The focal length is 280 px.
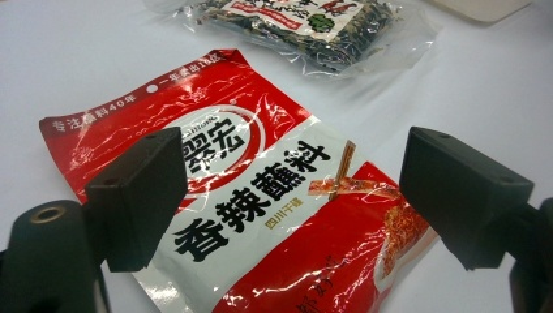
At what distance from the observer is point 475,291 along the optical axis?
150mm

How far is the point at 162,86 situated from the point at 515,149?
27.0cm

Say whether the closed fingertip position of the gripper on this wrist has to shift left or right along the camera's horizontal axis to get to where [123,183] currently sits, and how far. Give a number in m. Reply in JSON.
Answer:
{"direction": "left", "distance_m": 0.042}

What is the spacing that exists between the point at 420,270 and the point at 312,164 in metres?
0.085

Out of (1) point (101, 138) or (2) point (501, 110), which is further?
(2) point (501, 110)

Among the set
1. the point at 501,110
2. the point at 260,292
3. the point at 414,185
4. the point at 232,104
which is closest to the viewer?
the point at 414,185

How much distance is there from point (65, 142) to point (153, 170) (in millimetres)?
134

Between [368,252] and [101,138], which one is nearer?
[368,252]

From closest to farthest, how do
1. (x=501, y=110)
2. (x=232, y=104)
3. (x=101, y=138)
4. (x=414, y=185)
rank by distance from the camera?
(x=414, y=185) → (x=101, y=138) → (x=232, y=104) → (x=501, y=110)

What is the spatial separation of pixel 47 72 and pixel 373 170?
0.887 feet

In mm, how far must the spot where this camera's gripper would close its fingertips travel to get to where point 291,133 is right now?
98

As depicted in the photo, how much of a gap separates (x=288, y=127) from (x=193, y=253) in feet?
0.358

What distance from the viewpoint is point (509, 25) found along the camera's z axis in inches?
12.68

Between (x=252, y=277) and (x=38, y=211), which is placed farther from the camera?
(x=252, y=277)

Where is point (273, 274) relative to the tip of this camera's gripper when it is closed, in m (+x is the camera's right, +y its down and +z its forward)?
(-0.006, 0.059, 0.022)

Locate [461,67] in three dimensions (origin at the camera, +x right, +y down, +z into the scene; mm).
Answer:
(177, -86, 269)

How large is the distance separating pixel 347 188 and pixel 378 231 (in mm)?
35

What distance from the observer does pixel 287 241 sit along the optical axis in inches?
5.63

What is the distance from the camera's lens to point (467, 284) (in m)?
0.151

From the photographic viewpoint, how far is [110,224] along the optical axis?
0.227 ft

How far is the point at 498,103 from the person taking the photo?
0.241m

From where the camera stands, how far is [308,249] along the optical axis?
0.138 metres

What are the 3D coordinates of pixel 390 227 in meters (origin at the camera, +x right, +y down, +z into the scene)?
(0.057, 0.036, 0.142)

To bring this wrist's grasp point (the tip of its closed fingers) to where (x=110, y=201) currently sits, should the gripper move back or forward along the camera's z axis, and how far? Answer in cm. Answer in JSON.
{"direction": "back", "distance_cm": 4.0}

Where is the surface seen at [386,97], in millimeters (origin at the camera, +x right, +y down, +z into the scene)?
(93, -50, 238)

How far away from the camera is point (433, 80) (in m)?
0.255

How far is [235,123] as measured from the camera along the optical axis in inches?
8.03
